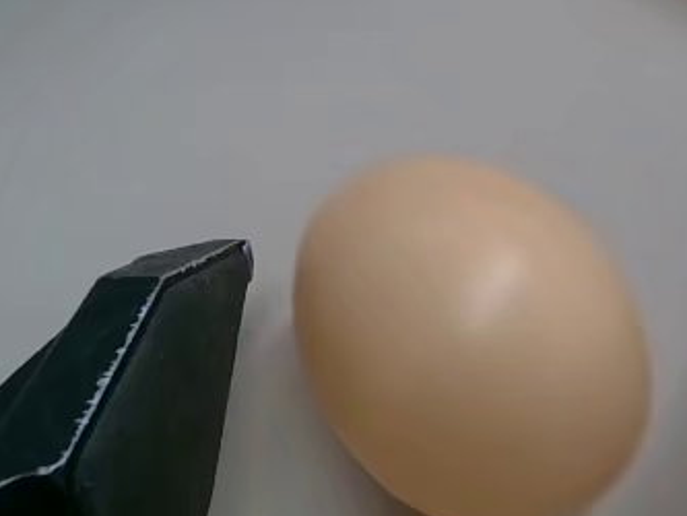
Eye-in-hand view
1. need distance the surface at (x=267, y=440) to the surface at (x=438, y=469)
26 mm
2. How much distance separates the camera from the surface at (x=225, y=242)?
99 mm
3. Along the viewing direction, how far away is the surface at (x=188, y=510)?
81 mm
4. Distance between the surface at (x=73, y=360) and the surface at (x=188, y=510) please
21 mm
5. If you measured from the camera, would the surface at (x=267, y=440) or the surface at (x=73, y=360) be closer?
the surface at (x=73, y=360)
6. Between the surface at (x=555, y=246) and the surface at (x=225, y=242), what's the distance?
39 mm
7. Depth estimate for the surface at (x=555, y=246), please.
93 mm
